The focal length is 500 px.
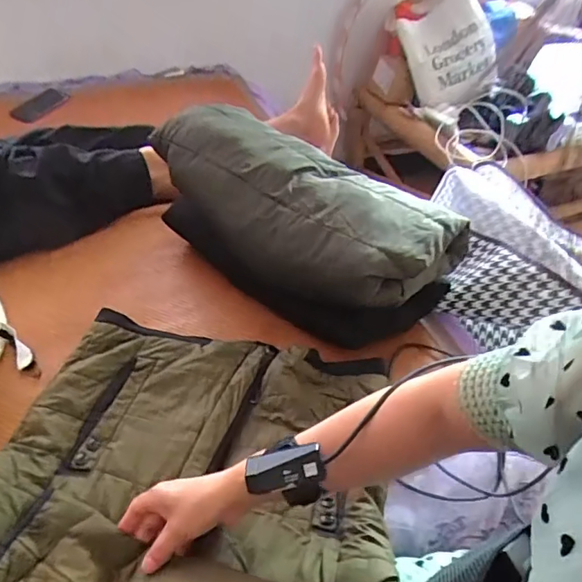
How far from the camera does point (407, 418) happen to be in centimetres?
44.0

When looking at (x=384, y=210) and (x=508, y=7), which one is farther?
(x=508, y=7)

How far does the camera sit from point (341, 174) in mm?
772

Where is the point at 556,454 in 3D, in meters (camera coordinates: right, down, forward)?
(0.174, 0.107, 0.329)

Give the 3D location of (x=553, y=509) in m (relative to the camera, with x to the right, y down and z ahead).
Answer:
(0.149, 0.124, 0.284)

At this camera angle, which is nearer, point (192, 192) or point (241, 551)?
point (241, 551)

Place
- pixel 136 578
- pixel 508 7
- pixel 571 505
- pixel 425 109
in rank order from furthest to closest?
pixel 508 7, pixel 425 109, pixel 136 578, pixel 571 505

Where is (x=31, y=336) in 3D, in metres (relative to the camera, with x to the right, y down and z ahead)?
(-0.400, 0.070, 0.771)

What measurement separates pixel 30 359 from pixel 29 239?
284mm

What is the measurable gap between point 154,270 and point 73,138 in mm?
362

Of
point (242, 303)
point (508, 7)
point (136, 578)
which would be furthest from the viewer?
point (508, 7)

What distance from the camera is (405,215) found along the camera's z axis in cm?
69.5

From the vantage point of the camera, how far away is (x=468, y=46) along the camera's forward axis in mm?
1743

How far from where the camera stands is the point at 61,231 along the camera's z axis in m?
0.937

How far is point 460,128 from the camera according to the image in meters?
1.548

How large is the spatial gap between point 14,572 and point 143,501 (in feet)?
0.436

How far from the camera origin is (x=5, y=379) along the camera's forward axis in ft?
2.362

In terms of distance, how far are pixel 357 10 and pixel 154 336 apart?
155.5cm

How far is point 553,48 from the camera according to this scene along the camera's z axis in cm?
174.7

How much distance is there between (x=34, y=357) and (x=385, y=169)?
62.91 inches

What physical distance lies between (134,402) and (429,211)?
48.1cm

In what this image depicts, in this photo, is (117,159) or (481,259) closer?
(481,259)

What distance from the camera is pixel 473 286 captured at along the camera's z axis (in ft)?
2.691
